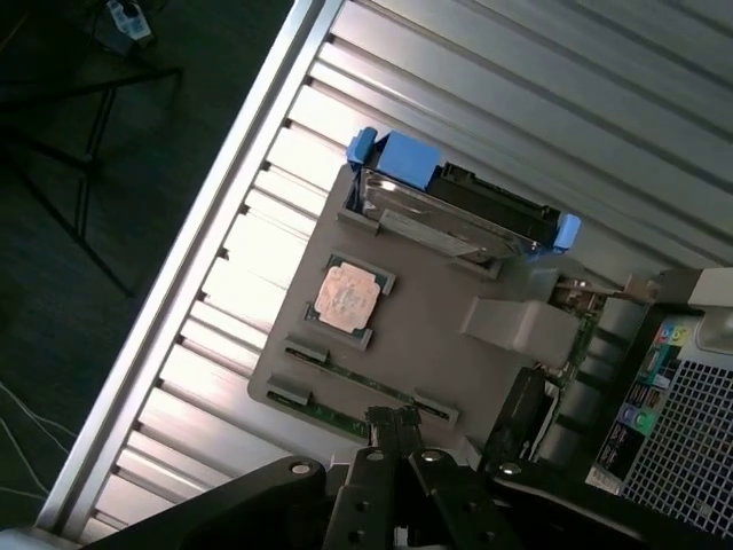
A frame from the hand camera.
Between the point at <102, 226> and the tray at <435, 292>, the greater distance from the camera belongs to the point at <102, 226>.
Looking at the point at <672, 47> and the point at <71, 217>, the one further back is the point at <71, 217>.
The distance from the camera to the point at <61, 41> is 116.4 centimeters.
